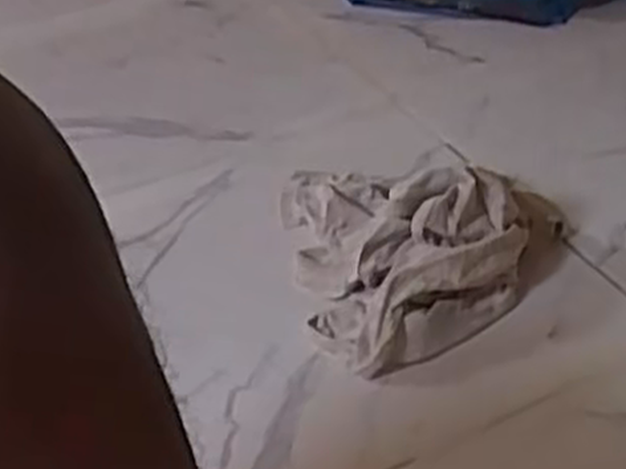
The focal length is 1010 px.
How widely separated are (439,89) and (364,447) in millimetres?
616

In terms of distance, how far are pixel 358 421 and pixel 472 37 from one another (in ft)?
2.325

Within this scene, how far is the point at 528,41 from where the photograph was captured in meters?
1.285

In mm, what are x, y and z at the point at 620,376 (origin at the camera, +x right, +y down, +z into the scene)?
(233, 108, 746)

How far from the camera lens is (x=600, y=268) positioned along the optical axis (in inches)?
34.26

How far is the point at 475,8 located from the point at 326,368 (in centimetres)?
71.3

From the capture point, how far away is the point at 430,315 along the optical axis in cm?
80.5

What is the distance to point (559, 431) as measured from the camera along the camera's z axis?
71.4cm

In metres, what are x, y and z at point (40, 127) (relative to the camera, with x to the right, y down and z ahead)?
(-0.076, -0.030, 0.298)

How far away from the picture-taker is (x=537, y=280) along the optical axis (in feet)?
2.884

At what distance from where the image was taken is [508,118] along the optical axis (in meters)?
1.124

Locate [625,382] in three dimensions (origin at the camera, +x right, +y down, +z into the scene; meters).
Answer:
(0.235, 0.112, 0.740)

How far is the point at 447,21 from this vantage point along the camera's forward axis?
4.448ft

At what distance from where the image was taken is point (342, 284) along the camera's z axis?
88.3 centimetres

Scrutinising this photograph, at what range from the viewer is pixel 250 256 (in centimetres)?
97.2
